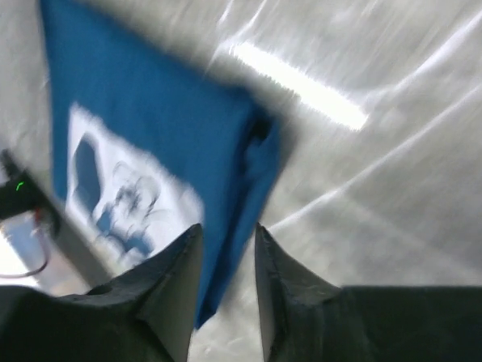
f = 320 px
The blue cloth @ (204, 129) lies ahead of the gripper tips, along the gripper axis, by 2.9 in.
With respect to the gripper tips, the lateral displacement of the blue cloth is 0.6 in to the left.
